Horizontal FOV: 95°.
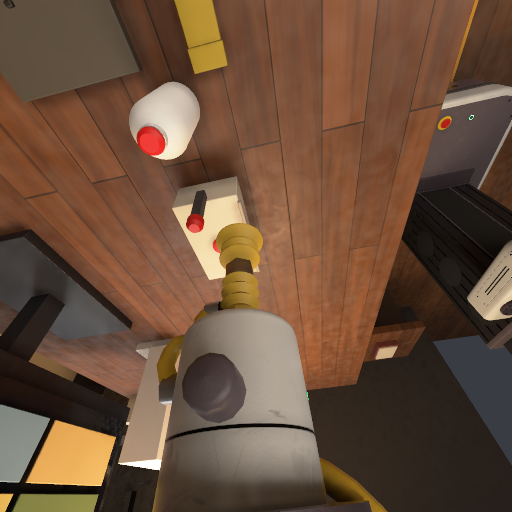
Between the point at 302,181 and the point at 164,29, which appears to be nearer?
the point at 164,29

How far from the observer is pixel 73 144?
17.11 inches

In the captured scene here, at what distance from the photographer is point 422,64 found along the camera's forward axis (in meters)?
0.382

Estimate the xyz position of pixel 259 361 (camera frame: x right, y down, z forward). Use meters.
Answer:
(0.001, 0.027, 0.060)

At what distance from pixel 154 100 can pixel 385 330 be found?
175.1 centimetres

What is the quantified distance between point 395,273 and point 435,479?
1329mm

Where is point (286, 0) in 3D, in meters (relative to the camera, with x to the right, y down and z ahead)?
(0.043, -0.357, 0.324)

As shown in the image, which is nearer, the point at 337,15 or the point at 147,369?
the point at 337,15

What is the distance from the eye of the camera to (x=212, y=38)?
338 mm

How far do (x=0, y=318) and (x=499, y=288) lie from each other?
60.05 inches

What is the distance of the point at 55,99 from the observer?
38.6 cm

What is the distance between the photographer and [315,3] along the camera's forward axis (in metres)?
0.328

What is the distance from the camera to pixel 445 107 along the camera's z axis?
2.844ft

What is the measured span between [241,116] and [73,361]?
1243mm

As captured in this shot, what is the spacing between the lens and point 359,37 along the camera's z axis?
1.166 ft

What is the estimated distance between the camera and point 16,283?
2.091 feet

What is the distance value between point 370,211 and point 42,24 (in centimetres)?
66.1

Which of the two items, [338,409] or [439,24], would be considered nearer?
[439,24]

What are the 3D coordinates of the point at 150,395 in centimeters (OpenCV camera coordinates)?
(-36.1, 47.7, 79.5)

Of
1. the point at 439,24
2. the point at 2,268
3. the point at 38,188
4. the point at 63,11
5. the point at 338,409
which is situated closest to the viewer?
the point at 63,11

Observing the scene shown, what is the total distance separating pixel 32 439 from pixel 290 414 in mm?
794

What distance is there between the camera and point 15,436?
0.497m

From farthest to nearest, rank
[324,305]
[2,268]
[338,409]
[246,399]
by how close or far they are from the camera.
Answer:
[338,409]
[324,305]
[2,268]
[246,399]
